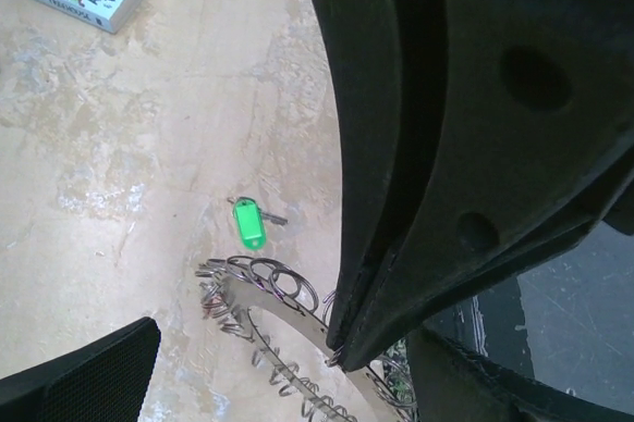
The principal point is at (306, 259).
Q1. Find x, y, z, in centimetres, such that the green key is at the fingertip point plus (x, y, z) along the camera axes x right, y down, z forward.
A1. (-4.7, -7.0, 25.0)

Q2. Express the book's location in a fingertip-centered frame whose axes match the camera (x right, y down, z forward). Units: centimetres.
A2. (-19.6, -27.8, 27.9)

